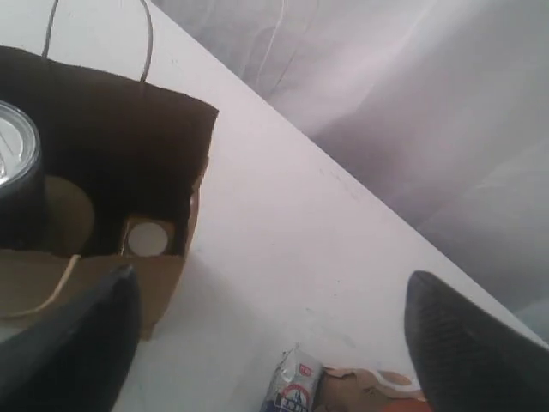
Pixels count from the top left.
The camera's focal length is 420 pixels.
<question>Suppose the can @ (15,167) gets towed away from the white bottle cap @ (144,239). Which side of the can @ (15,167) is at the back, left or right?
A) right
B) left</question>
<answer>A) right</answer>
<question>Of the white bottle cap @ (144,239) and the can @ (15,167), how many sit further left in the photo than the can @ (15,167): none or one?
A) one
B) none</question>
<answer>B) none</answer>
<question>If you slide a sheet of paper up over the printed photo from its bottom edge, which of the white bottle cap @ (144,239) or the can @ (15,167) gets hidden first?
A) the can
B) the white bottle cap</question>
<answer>B) the white bottle cap</answer>
